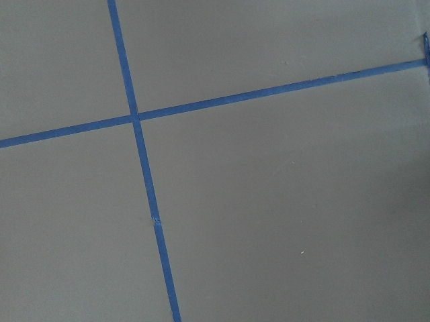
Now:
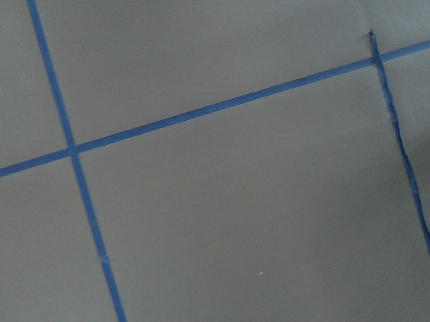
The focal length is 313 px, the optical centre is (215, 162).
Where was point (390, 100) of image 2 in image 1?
out of view
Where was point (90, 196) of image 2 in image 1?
[147, 162]
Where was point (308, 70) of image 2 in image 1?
[362, 65]
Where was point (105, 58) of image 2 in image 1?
[173, 34]
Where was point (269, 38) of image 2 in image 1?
[328, 30]
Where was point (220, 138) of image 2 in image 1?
[274, 120]
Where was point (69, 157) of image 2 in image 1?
[131, 124]
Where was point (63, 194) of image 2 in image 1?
[122, 157]
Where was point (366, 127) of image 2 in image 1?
[412, 124]
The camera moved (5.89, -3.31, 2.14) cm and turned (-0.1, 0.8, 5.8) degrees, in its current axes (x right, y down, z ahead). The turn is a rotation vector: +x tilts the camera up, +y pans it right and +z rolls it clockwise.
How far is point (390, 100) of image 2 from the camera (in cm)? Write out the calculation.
Match in image 1: out of view, so can't triangulate
Depth by eye ~ 40.9 cm
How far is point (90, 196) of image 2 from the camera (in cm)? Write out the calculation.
Match in image 1: (147, 162)
Lens distortion: small
Corrected for the turn = (147, 162) rotated by (0.1, -0.8, -5.8) degrees = (143, 169)
Shift in x = 143 - 90 = 53 px
Pixels from centre = 143 - 215 = -72 px
Depth = (focal length * move right - pixels from centre * move ahead) / shift = (313 * 5.89 - (-72) * 2.14) / 53 = (1843.57 - (-154.08)) / 53 = 1997.65 / 53 = 37.7 cm
